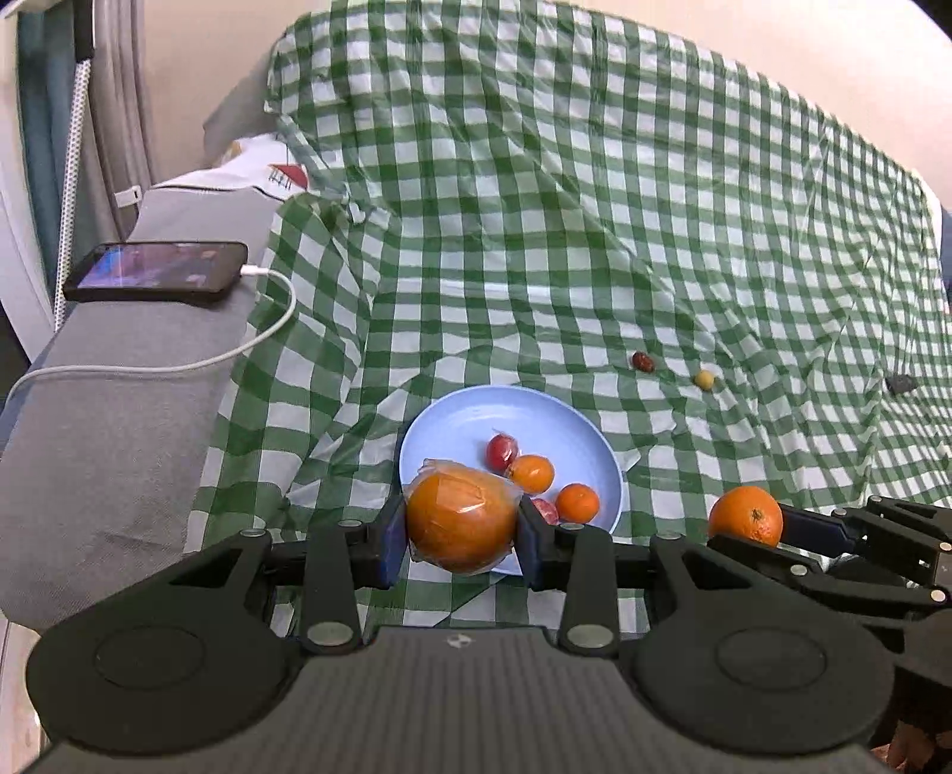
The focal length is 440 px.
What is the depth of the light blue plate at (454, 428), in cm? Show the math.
Actual size ≈ 19.6 cm
Edges: (410, 425), (620, 471)
Size in pixels = √((620 - 410)² + (471 - 425)²) = 215 px
Depth = focal length × actual size / size in pixels = 440 × 19.6 / 215 = 40.1 cm
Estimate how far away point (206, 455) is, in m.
0.247
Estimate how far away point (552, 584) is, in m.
0.098
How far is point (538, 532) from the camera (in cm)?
10.9
